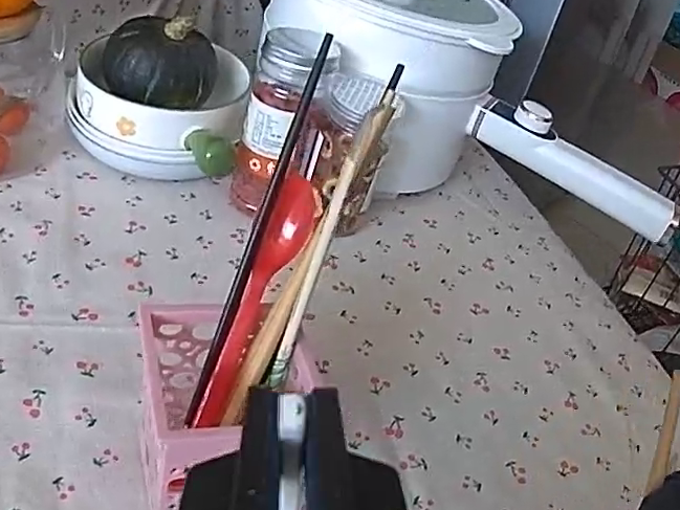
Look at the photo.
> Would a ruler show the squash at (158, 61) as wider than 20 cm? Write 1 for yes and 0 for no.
0
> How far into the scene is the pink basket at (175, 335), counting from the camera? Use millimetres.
~308 mm
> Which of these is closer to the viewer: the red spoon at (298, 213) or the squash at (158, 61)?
The red spoon
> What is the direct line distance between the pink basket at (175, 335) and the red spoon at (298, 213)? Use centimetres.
~8.4 cm
